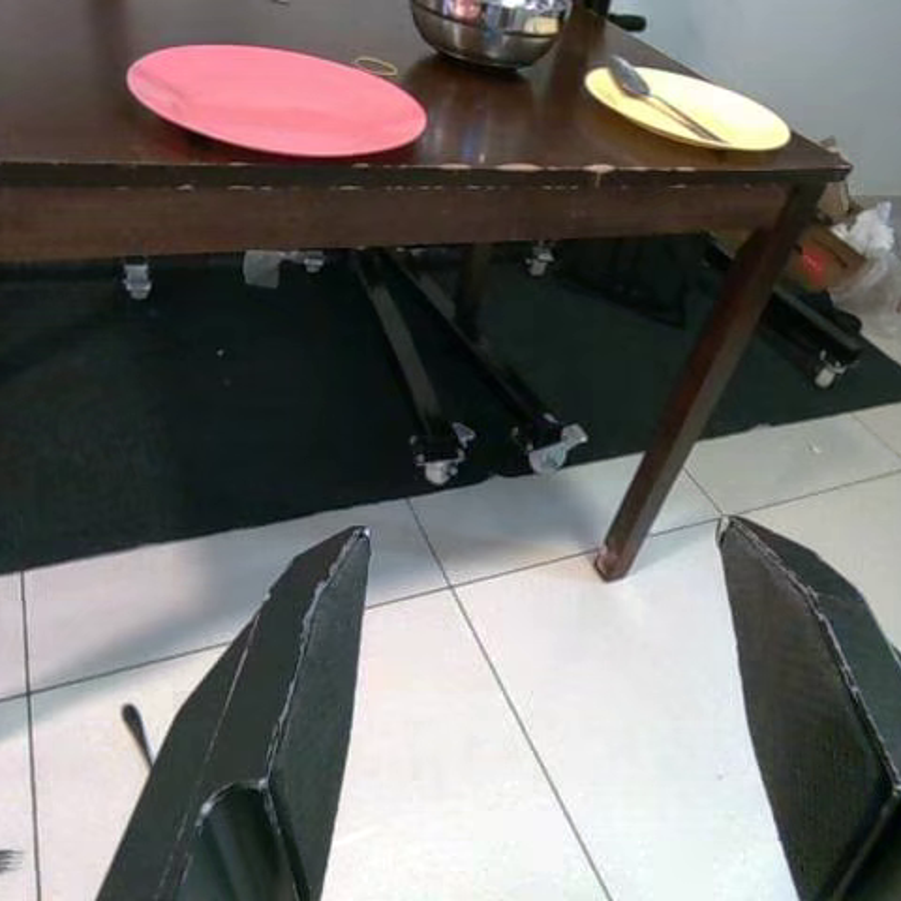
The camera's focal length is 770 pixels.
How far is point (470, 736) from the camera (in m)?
0.887
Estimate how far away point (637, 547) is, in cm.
107.1
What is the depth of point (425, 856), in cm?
78.0
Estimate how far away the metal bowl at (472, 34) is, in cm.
71.4
